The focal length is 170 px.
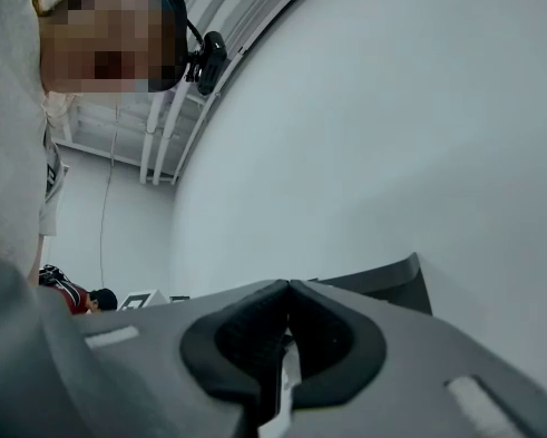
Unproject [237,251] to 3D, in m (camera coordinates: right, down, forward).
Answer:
(-0.125, 0.114, 0.592)

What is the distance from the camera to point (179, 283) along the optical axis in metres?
1.368

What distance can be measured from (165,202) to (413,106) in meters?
2.852

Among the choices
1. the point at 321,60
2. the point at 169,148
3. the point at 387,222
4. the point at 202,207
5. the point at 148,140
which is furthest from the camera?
the point at 169,148

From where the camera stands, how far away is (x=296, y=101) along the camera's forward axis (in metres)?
0.447

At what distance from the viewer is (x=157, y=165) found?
196.6cm

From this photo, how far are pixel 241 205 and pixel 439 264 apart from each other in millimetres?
579

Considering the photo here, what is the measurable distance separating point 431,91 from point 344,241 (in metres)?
0.314

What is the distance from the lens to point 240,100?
0.887 metres

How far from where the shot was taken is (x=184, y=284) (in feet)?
4.058

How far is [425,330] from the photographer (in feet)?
0.149

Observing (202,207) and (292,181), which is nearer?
(292,181)

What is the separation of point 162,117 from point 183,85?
2.053 ft

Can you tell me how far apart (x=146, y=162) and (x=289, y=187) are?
234.1cm

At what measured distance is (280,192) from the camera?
447 mm

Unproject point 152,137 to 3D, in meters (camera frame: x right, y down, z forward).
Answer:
(-1.390, -0.866, 1.558)

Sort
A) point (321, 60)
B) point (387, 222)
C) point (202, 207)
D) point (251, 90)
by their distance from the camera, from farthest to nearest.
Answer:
point (202, 207), point (251, 90), point (321, 60), point (387, 222)

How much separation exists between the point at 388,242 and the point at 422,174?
11.8 cm

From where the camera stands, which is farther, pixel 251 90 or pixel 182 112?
pixel 182 112

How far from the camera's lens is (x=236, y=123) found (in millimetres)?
832

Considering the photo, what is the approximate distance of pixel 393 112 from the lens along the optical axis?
223 mm

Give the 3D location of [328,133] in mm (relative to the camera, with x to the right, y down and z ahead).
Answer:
(123, -195, 340)

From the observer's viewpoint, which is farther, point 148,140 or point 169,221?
point 169,221
